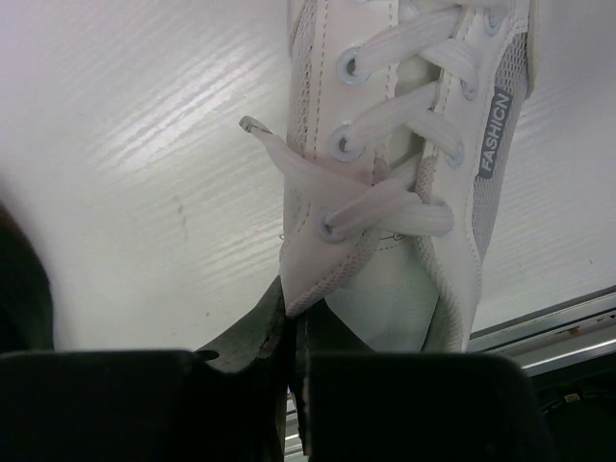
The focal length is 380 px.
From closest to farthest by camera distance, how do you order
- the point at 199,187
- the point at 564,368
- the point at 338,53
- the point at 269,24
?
the point at 338,53 < the point at 269,24 < the point at 199,187 < the point at 564,368

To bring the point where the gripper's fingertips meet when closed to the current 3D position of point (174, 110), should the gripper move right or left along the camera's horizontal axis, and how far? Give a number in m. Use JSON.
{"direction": "left", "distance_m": 0.058}

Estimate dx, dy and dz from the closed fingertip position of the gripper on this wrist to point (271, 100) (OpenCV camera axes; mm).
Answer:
(-12, -79, 22)

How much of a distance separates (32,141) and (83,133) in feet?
0.099

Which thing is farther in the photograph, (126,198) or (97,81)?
(126,198)

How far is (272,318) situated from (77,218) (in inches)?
6.58

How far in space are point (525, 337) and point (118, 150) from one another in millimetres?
240

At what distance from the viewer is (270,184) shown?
189mm

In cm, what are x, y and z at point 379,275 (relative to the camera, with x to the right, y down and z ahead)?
(2.1, 1.3, 11.7)

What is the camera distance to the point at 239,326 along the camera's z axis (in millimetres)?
92

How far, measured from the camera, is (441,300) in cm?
12.3

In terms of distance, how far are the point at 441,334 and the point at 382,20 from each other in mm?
98

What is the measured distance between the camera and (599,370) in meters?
0.219

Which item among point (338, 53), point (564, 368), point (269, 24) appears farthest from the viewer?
point (564, 368)

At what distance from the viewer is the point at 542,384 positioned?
8.75 inches

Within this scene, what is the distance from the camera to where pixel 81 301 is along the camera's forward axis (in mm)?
237

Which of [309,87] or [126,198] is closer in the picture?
[309,87]

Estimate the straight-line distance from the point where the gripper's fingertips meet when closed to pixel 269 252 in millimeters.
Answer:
60

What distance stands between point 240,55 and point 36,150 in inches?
4.75

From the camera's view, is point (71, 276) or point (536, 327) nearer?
point (536, 327)

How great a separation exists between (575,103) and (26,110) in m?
0.254

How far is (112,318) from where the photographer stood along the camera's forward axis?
240 millimetres

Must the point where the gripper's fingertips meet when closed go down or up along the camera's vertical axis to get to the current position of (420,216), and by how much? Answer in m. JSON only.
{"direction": "up", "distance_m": 0.024}

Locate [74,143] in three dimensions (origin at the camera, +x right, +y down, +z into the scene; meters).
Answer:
(-0.119, -0.046, 0.191)

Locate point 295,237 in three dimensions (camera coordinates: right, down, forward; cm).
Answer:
(-0.4, 0.1, 10.2)

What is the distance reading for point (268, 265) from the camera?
0.688 ft

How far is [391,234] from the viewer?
0.345ft
